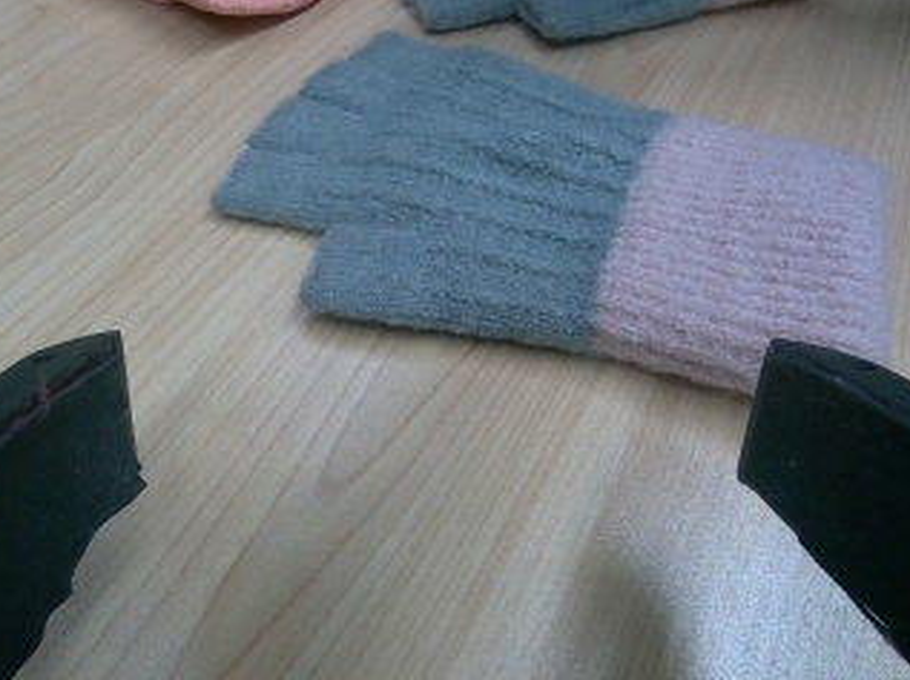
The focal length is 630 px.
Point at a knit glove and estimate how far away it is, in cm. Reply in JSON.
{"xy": [566, 219], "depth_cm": 14.8}
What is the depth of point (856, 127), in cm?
18.6
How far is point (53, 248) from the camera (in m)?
0.17
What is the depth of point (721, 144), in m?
0.16
